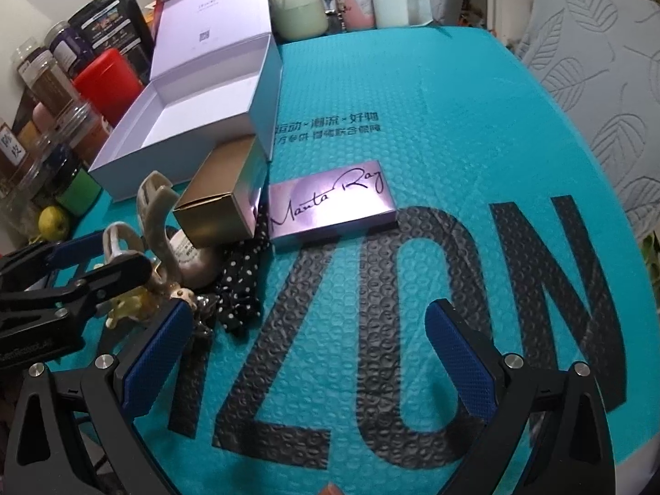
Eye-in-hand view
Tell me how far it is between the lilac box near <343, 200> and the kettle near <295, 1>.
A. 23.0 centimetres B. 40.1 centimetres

B.

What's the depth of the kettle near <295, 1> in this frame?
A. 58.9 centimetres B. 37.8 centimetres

B.

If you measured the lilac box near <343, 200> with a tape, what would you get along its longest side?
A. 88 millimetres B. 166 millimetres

A.

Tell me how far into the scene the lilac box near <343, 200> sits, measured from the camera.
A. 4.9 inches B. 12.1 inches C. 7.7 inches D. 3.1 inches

C.

